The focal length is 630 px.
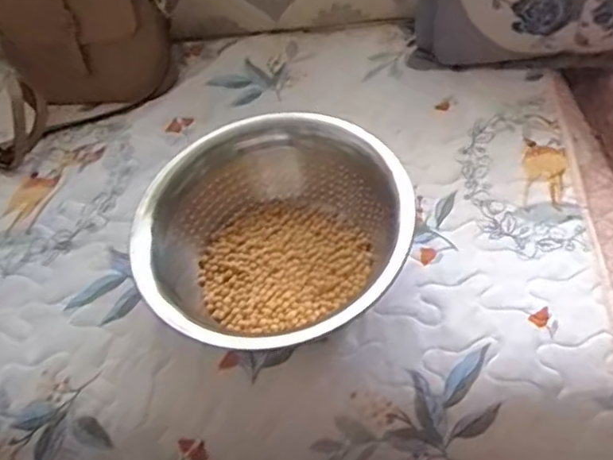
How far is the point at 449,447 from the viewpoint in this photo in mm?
573

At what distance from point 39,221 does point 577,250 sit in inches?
23.00

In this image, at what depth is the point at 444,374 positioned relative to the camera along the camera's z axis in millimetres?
567

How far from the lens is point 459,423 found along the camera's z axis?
0.564m

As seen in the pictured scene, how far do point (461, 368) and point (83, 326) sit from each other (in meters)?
0.376

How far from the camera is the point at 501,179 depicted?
0.685m

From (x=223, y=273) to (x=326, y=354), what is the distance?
138mm

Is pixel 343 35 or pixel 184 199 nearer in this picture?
pixel 184 199

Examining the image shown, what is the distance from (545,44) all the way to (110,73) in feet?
1.875

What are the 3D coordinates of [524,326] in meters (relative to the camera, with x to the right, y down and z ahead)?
(0.200, 0.089, 0.572)

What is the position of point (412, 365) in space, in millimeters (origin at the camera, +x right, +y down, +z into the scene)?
(97, 123, 574)

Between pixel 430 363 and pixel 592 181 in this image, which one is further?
pixel 592 181

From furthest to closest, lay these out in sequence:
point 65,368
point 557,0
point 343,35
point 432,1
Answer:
1. point 343,35
2. point 432,1
3. point 557,0
4. point 65,368

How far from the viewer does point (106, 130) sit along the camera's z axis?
2.756ft

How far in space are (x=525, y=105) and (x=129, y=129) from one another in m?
0.494

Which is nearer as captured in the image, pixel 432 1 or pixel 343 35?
pixel 432 1

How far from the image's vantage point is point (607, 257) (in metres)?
0.611

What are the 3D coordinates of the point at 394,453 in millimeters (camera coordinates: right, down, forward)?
(82, 207, 583)

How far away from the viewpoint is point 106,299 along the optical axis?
0.664 meters

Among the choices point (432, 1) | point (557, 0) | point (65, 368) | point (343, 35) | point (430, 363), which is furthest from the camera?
point (343, 35)

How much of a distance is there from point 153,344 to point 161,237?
10.6 centimetres

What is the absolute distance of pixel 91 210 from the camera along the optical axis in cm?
74.1

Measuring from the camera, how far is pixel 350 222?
2.190 ft
